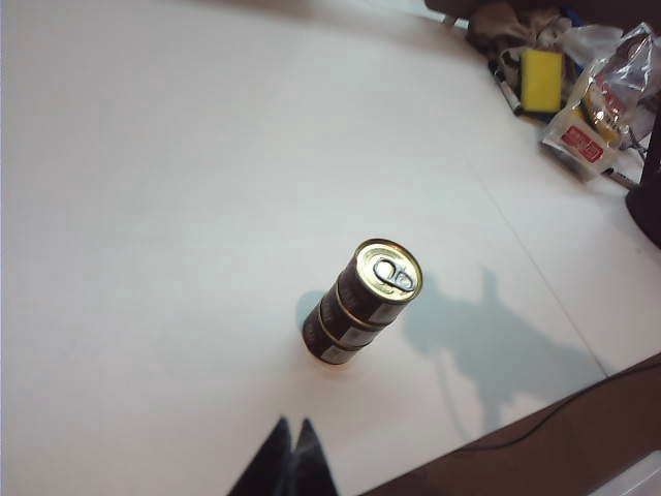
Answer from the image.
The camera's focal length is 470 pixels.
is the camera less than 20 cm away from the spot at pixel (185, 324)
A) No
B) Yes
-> A) No
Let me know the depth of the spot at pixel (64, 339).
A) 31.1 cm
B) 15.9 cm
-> A) 31.1 cm
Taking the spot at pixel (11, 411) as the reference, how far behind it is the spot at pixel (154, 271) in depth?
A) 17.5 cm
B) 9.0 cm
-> B) 9.0 cm
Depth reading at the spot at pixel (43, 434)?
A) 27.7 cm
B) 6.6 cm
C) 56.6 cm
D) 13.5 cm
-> A) 27.7 cm
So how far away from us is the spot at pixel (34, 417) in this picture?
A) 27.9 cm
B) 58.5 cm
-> A) 27.9 cm
